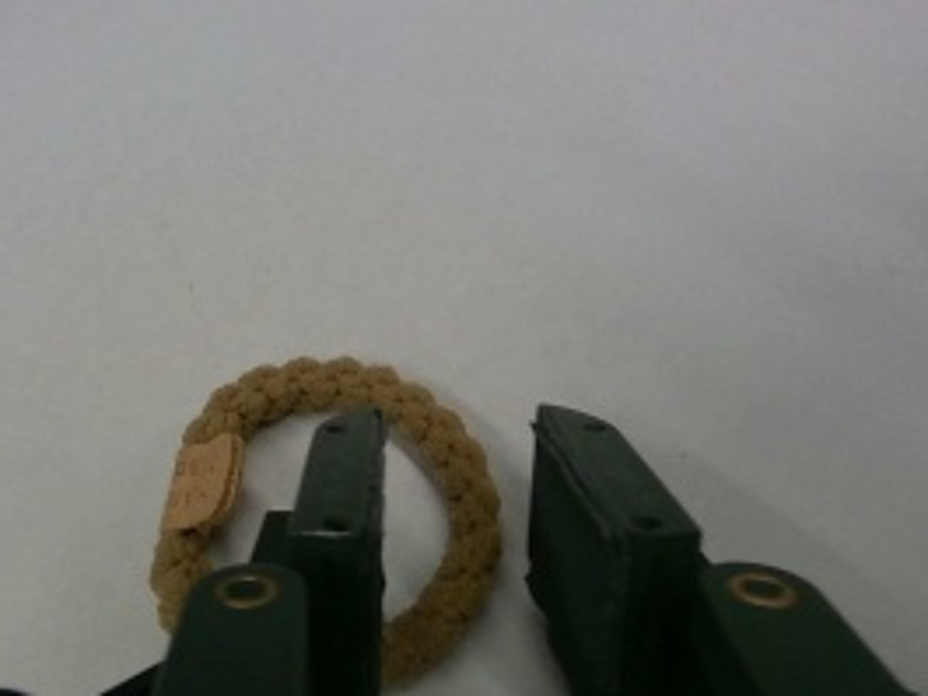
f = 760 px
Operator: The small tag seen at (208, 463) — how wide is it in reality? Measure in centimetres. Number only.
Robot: 1.1
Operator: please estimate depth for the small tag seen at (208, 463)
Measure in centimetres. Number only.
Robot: 12.1
